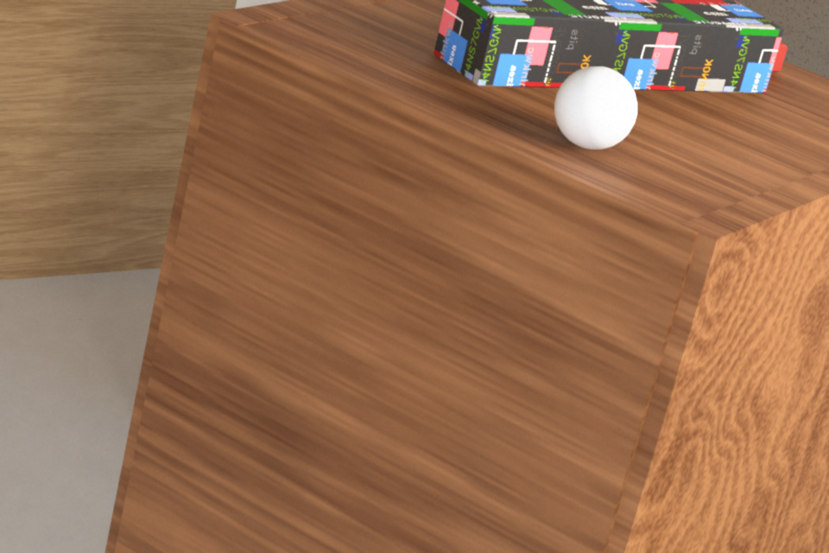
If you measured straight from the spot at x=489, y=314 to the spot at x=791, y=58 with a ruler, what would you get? around 389.5 centimeters
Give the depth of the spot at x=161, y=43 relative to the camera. around 415.8 centimeters
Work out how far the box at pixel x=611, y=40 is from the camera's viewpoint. around 115.2 centimeters
